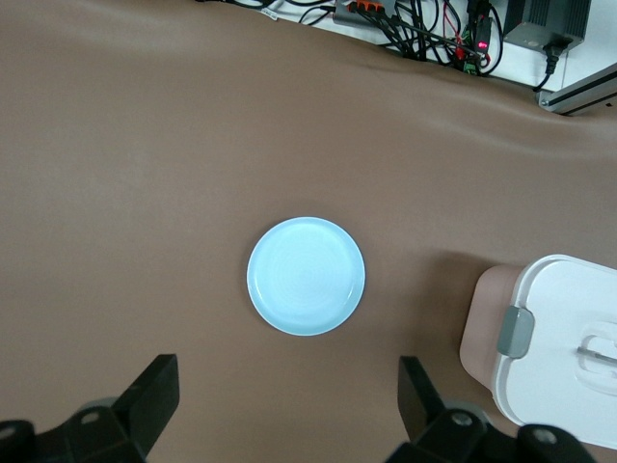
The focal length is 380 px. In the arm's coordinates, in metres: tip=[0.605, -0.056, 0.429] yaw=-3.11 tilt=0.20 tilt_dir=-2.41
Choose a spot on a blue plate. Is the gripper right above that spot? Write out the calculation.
Blue plate: at (305, 275)
Where the gripper would land: (264, 287)
Error right in the image ~ 0.065 m
Error up in the image ~ 0.016 m
Image right, in the arm's axes = (cos(yaw), sin(yaw)) = (cos(-3.11), sin(-3.11)) = (-1.000, -0.032)
Image up, in the arm's axes = (-sin(yaw), cos(yaw)) = (0.032, -1.000)
Move = error right * image right + error up * image up = 0.065 * (-1.000, -0.032) + 0.016 * (0.032, -1.000) = (-0.064, -0.018) m
Target = tip + move = (0.605, -0.056) + (-0.064, -0.018) = (0.541, -0.074) m
Distance to move = sqrt((-0.064)**2 + (-0.018)**2) = 0.066 m
Lined up (within 0.02 m)? 0.066 >= 0.02, so no
